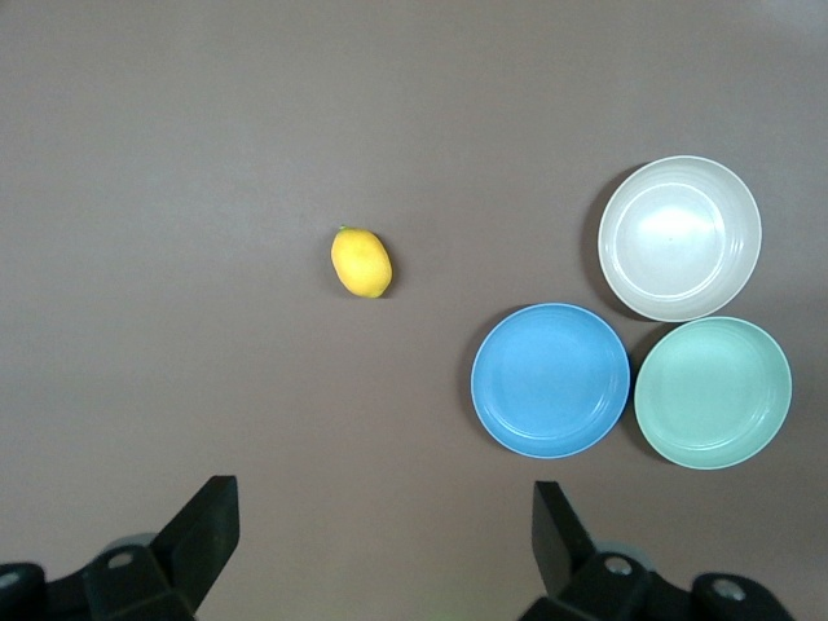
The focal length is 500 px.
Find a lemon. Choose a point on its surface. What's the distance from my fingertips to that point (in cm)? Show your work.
Where the fingertips would meet: at (386, 505), depth ≈ 16.4 cm
Lemon: at (360, 259), depth ≈ 55.7 cm
Ahead = object depth - fingertip depth = 55.7 - 16.4 = 39.3 cm
Right of the fingertips ≈ -5.4 cm
Down from the fingertips ≈ -12.5 cm
Straight-line distance = √(ahead² + right² + down²) = √(39.3² + (-5.4)² + (-12.5)²) = 41.6 cm
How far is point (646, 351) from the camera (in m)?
0.642
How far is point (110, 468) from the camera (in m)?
0.659
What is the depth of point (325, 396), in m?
0.648
